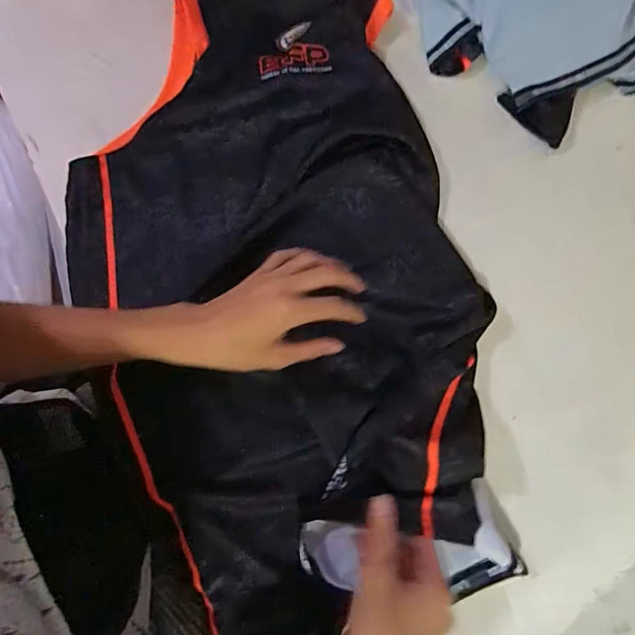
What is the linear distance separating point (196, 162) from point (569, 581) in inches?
22.39

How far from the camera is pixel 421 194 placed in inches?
18.58

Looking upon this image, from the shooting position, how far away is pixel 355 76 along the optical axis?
0.486m

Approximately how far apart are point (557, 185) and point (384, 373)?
1.003ft

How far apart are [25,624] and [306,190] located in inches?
16.85

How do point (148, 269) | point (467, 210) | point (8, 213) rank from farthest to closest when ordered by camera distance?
point (8, 213) > point (467, 210) > point (148, 269)

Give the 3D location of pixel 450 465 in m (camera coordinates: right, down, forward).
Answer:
(0.115, 0.130, 0.379)

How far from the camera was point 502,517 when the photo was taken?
1.312ft

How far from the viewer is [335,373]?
0.428 metres

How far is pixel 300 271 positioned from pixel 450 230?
22.1cm

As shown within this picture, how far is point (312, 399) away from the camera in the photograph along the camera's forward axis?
0.425 meters

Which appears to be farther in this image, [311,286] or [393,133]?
[393,133]

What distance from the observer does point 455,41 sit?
20.70 inches

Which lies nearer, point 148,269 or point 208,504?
point 208,504

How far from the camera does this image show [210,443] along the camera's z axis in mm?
413

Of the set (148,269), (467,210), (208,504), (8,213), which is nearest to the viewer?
(208,504)

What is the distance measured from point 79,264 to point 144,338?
17.3cm

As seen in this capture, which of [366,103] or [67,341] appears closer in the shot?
[67,341]

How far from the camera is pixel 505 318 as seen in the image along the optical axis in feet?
1.575

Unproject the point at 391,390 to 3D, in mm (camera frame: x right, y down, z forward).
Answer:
(70, 71, 417)

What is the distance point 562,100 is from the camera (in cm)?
50.7

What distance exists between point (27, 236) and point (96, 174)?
0.947 metres

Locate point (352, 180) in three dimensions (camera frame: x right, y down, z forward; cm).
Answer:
(3.5, -14.1, 45.7)
